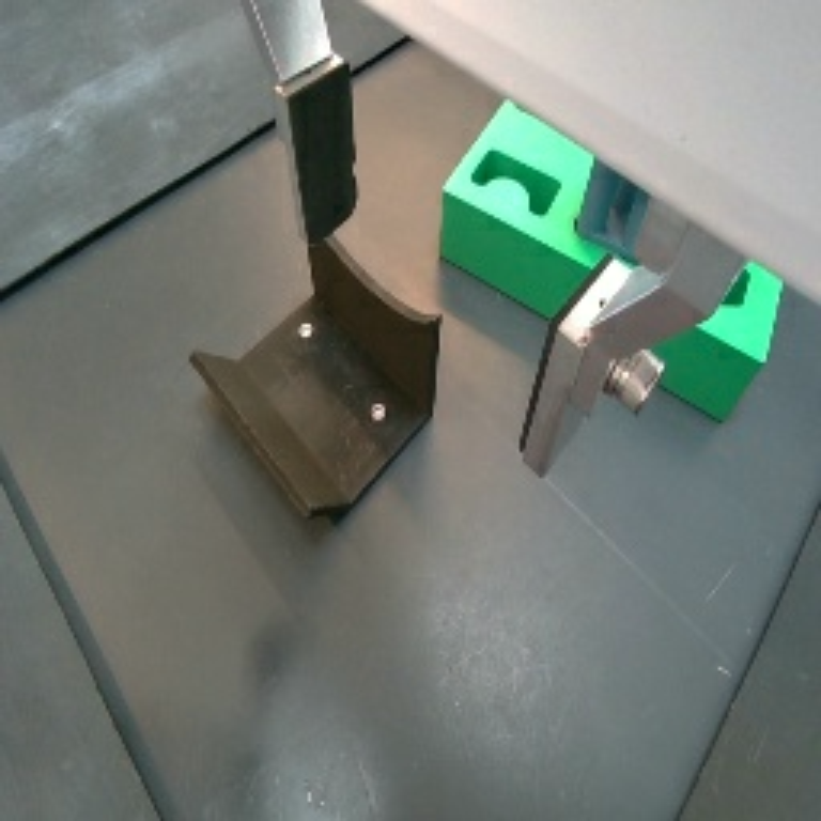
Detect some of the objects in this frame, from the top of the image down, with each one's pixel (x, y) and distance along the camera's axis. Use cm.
1. green block: [511, 206], 36.5 cm
2. black plastic bracket: [344, 383], 34.7 cm

